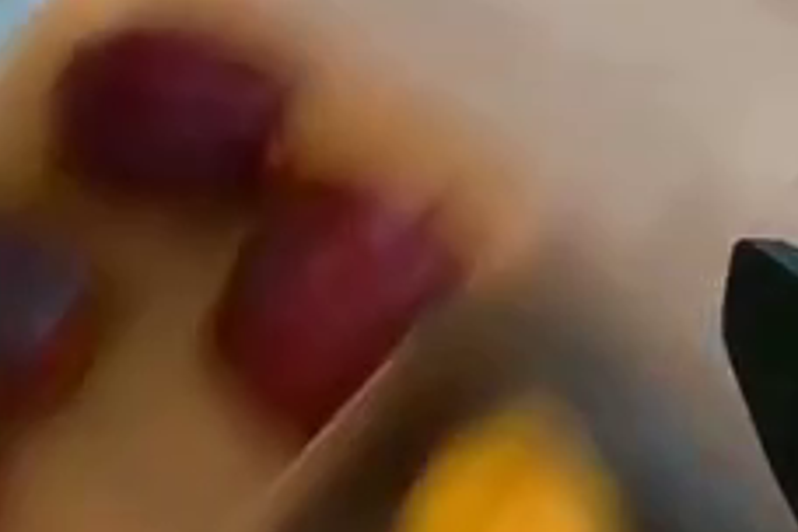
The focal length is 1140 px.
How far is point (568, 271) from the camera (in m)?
0.340
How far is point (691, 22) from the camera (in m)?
0.363
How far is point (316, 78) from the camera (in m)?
0.402
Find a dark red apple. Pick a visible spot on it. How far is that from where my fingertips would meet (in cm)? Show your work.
Where the fingertips would meet: pixel (390, 293), depth ≈ 10.9 cm
Dark red apple: pixel (348, 264), depth ≈ 30.0 cm
Ahead = object depth − fingertip depth = 30.0 − 10.9 = 19.1 cm
Right of the fingertips ≈ 0.7 cm
Down from the fingertips ≈ 2.5 cm
Distance = √(ahead² + right² + down²) = √(19.1² + 0.7² + 2.5²) = 19.3 cm
